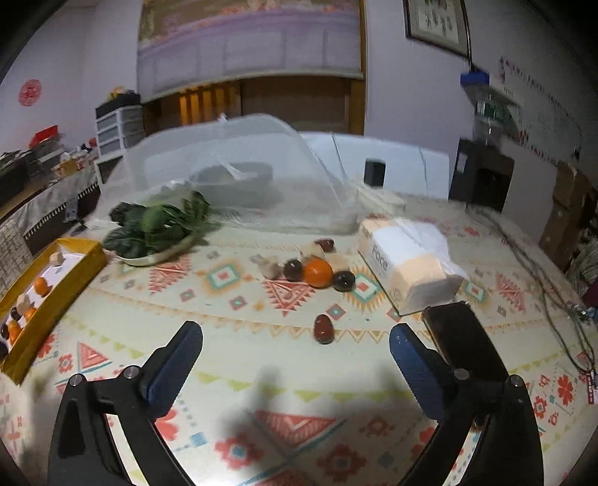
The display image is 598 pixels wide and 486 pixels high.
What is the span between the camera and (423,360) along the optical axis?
0.237ft

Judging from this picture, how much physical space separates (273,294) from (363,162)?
2.344 feet

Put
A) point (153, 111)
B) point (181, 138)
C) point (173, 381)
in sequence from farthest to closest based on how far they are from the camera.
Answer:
1. point (153, 111)
2. point (181, 138)
3. point (173, 381)

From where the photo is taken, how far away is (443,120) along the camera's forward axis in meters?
1.020

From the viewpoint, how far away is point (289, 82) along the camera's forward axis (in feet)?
3.658

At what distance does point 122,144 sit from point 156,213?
1.356 metres

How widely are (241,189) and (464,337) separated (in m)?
0.405

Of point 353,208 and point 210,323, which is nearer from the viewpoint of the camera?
point 210,323

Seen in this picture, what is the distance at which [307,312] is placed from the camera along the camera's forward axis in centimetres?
25.0

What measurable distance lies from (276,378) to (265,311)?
0.083m

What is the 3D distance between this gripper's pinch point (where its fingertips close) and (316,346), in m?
0.101

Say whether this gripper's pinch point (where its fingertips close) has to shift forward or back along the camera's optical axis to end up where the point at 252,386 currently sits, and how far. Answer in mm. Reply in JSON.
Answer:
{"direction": "forward", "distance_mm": 49}

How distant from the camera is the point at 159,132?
1358 mm

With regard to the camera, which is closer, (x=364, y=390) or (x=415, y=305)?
(x=364, y=390)

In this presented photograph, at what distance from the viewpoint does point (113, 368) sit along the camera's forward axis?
0.169m

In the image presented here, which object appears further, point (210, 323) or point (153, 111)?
point (153, 111)

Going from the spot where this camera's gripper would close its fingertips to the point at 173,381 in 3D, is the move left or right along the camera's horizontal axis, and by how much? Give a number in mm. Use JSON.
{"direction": "left", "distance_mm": 49}

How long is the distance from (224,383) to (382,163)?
53.9 cm

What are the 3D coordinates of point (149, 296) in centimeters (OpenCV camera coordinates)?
(-19.7, 5.2, 26.2)

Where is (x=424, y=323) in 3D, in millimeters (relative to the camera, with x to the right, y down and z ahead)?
(149, 76, 228)

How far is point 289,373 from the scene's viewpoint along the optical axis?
7.47 inches

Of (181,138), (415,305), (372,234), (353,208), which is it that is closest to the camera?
(415,305)

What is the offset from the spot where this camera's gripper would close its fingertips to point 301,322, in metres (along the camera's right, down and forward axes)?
(0.005, 0.032, 0.110)

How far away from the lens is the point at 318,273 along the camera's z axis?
268 mm

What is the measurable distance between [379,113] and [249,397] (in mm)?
1438

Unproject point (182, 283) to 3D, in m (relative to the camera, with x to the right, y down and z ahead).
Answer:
(-0.155, 0.034, 0.286)

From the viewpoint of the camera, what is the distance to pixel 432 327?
211 mm
